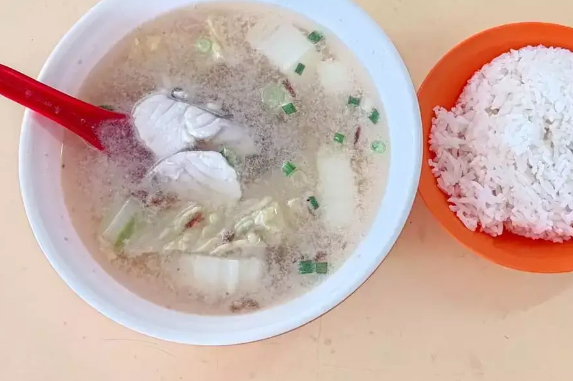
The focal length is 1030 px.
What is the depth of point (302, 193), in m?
0.51
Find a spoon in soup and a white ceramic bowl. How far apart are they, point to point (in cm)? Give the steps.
Spoon in soup: at (53, 103), depth: about 47.3 cm
White ceramic bowl: at (159, 3), depth: about 50.2 cm
Gap across the image: about 6.6 cm
Depth gap = 50.2 - 47.3 = 2.9 cm
Straight-line distance = sqrt(gap across the image^2 + depth gap^2) = sqrt(6.6^2 + 2.9^2) = 7.2 cm
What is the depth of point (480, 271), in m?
0.53
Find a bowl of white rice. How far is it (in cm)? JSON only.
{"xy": [542, 147], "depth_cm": 51.5}
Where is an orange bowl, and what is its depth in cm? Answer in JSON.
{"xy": [512, 242], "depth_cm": 51.9}
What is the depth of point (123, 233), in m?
0.50
